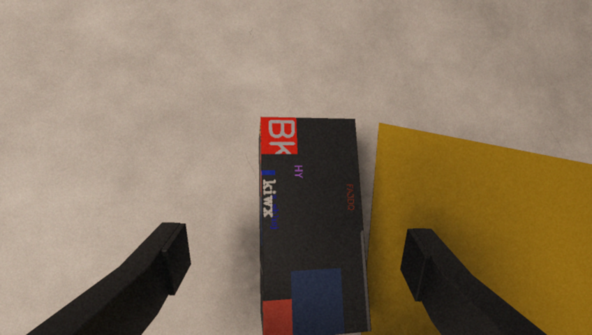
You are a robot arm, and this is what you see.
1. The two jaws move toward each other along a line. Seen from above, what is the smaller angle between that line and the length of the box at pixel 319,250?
87°
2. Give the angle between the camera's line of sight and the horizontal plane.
76°
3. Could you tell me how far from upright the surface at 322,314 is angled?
90°
